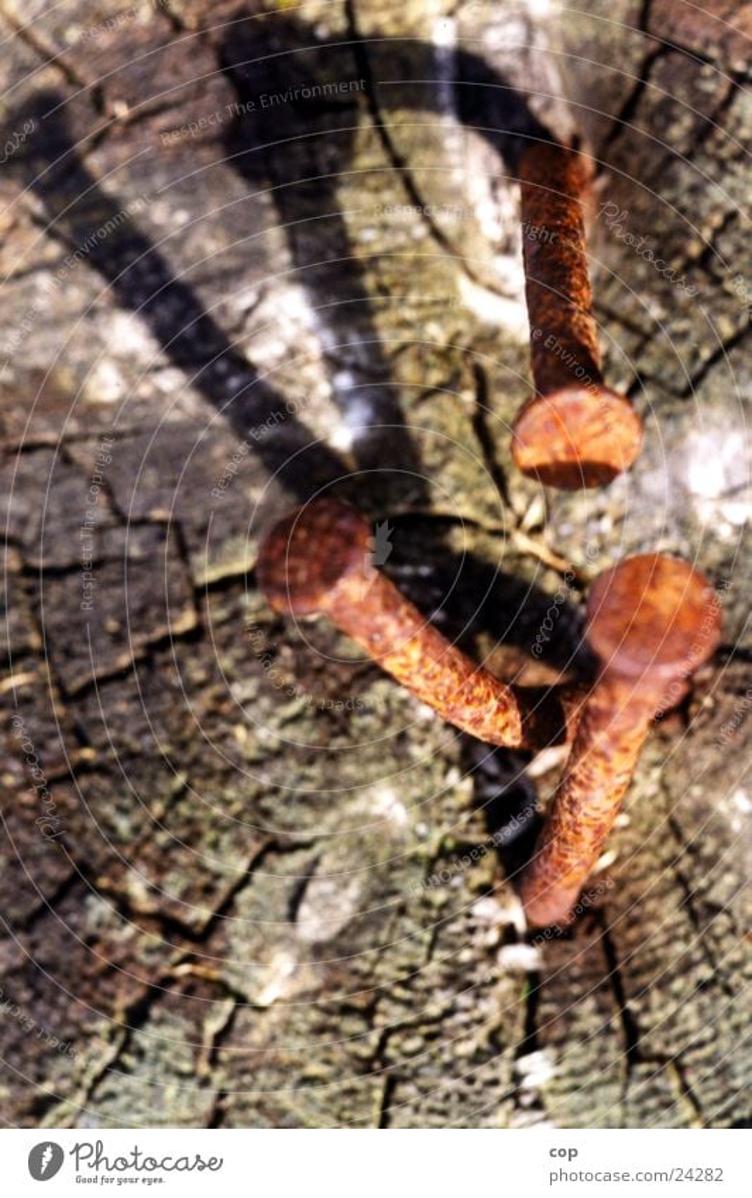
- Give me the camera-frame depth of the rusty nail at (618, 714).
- About 5.0 inches from the camera.
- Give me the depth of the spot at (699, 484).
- About 6.1 inches from the camera.
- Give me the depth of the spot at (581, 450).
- About 5.5 inches from the camera.
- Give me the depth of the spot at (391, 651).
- About 5.3 inches from the camera.
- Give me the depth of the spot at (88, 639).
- About 6.1 inches from the camera.
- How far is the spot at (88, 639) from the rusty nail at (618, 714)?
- Best guess: 2.1 inches.
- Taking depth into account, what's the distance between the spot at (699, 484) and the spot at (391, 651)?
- ~1.5 inches
